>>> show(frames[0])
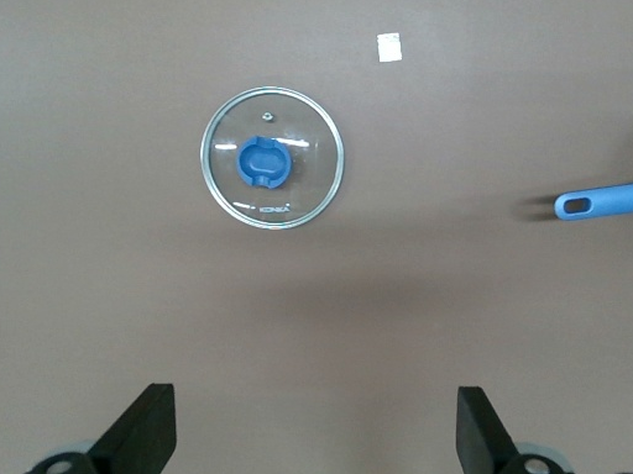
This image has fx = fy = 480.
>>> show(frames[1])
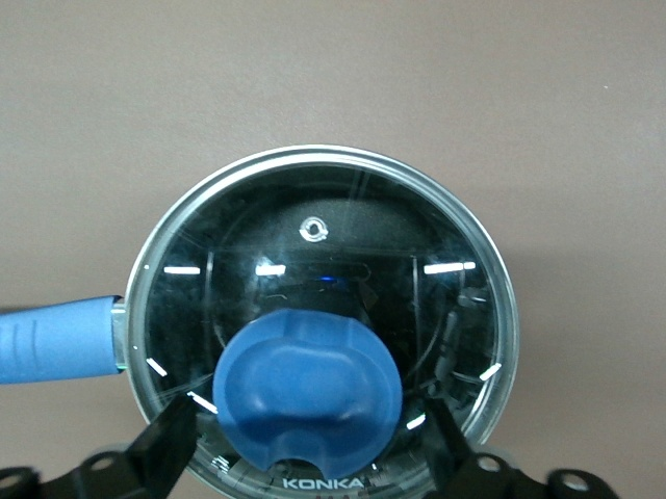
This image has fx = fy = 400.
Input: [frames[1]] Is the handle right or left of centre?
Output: left
